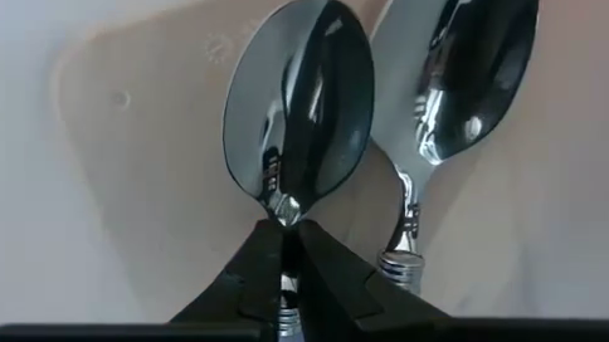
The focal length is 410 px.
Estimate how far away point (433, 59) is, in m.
0.093
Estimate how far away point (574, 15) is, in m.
0.094
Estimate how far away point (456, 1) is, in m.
0.089
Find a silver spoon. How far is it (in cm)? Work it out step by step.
Position in the image: (454, 32)
Edges: (375, 70), (493, 128)
Span in pixels = √((493 − 375)² + (128 − 70)²) = 131 px
True span ≈ 3.1 cm
Distance from the camera = focal length × true span / span in pixels = 410 × 3.1 / 131 = 9.7 cm
